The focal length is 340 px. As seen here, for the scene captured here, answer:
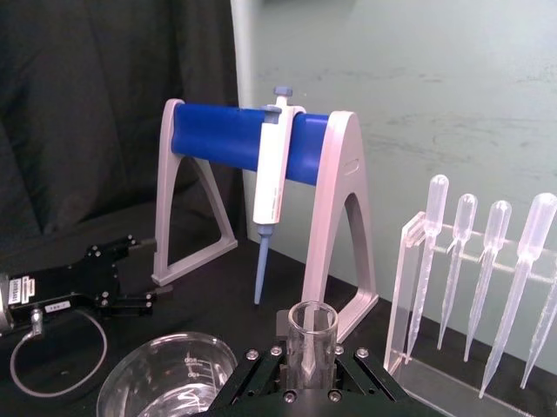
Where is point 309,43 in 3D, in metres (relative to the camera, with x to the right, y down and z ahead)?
(0.071, -0.377, 0.772)

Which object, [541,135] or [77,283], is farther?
[541,135]

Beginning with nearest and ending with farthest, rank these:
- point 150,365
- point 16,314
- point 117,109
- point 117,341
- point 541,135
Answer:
point 150,365
point 16,314
point 117,341
point 541,135
point 117,109

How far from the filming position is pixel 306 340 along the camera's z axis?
122mm

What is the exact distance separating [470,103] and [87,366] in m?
0.707

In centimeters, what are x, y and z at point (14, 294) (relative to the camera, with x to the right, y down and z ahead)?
(-25.7, 8.4, 33.1)

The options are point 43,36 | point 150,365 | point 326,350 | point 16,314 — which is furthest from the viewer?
point 43,36

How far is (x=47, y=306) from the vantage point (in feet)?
1.112

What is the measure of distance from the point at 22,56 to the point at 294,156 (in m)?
0.588

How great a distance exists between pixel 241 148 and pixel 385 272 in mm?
597

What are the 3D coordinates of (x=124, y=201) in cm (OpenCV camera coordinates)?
(-37.1, -1.9, 82.7)

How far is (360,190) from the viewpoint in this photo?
0.365 metres

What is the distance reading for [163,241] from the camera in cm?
53.6

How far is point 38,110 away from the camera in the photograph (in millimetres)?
655

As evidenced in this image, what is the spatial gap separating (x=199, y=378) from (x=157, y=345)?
0.052 meters

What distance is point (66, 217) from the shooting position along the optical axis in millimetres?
750

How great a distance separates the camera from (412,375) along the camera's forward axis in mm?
364

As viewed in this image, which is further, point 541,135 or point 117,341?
point 541,135

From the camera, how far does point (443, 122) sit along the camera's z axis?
2.100 ft

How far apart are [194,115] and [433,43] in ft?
1.476

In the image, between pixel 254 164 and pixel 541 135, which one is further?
pixel 541 135

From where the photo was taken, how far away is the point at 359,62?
71.0 centimetres

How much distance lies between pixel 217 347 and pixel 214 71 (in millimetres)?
764
